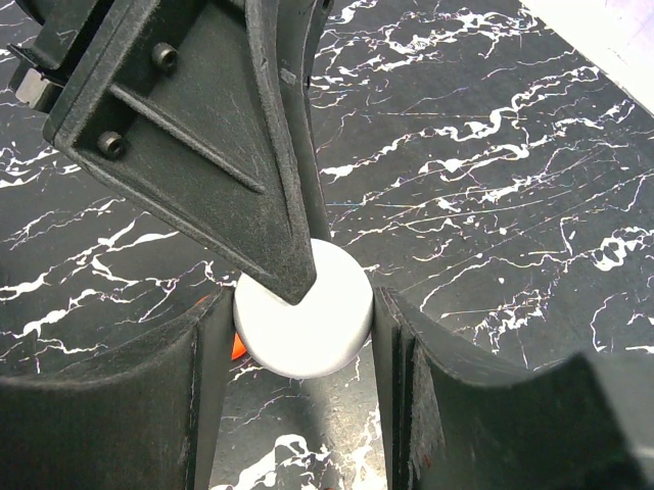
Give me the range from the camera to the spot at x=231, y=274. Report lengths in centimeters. 31.5
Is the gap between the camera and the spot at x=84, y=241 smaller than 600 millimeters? yes
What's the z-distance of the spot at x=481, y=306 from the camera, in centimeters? 31.9
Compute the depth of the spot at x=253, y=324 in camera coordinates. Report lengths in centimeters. 13.4
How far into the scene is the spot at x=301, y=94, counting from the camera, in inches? 5.9
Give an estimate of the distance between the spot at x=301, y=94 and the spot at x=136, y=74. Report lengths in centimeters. 5.9
